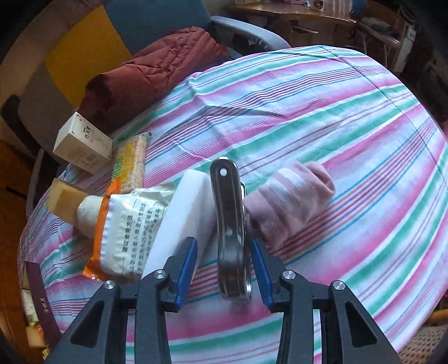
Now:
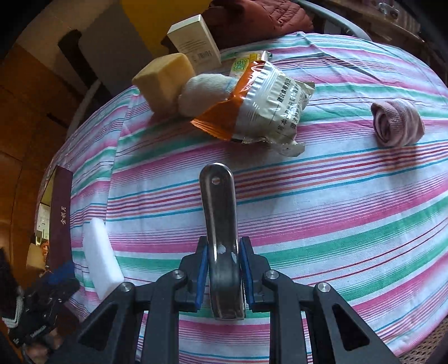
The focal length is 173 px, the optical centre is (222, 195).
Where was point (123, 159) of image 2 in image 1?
[67, 267]
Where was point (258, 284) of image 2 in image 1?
on the gripper
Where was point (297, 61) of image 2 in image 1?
[176, 133]
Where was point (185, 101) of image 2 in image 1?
[82, 228]
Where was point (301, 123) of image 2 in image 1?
hidden
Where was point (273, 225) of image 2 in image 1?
hidden
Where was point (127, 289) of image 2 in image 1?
on the gripper
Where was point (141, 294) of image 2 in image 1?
on the gripper
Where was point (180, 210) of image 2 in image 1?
hidden
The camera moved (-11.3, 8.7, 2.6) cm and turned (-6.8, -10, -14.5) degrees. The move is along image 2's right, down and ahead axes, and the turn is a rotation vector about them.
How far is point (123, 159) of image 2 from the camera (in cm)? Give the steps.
Match in image 1: (67, 267)
Lens distortion: too large to triangulate
Depth ≈ 22.1 cm
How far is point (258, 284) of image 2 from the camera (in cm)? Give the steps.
Match in image 1: it moves with the camera, so can't triangulate
Depth ≈ 7.2 cm
